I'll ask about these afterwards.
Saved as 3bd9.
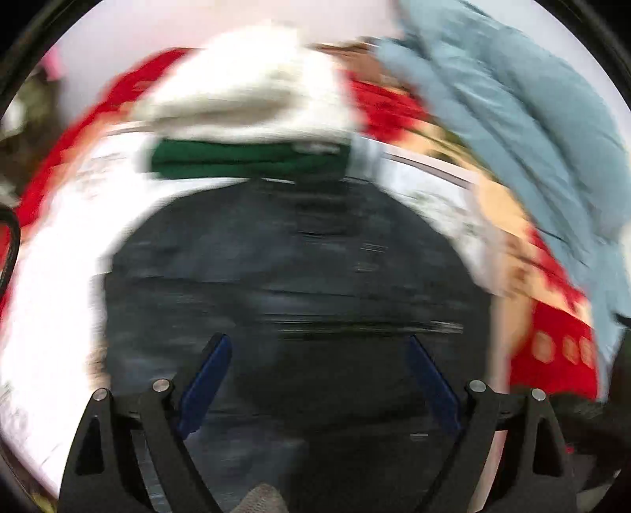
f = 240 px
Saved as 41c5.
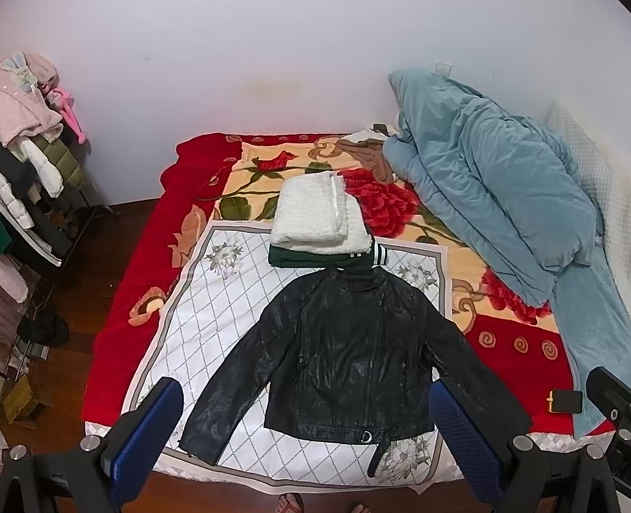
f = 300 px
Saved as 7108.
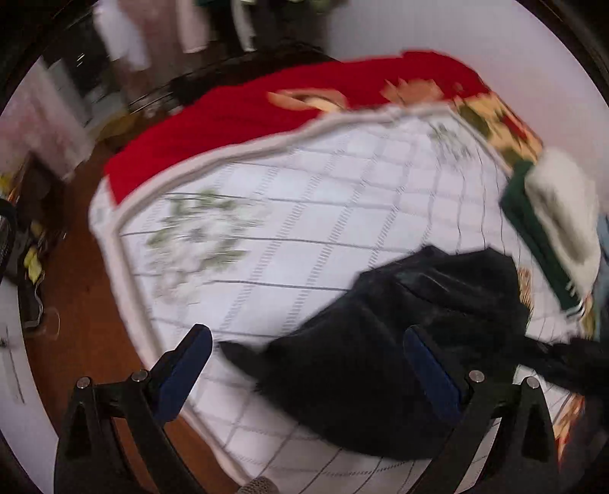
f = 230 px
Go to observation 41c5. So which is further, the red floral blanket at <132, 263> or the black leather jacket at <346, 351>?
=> The red floral blanket
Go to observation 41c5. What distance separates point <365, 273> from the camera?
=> Around 90.9 cm
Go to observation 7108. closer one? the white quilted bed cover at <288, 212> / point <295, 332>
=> Point <295, 332>
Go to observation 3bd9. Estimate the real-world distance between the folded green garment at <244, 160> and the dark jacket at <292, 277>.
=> Around 17.4 cm
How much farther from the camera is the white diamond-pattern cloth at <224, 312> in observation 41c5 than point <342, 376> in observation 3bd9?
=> 60.4 cm
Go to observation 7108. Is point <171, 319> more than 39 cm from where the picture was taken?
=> No
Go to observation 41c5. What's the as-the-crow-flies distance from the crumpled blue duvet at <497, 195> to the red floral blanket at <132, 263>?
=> Around 132.0 cm
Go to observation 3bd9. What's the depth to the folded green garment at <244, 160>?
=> Around 29.9 cm
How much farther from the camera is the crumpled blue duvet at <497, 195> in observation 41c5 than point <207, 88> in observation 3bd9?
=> 67.3 cm
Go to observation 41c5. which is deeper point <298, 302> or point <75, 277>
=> Point <75, 277>
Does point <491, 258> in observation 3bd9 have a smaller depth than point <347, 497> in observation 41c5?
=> Yes
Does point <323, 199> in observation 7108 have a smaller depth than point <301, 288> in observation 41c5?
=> Yes
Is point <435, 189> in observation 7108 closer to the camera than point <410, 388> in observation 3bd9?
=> No
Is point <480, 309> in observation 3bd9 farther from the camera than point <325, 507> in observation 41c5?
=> No
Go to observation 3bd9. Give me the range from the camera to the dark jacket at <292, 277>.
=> Around 28.5 cm
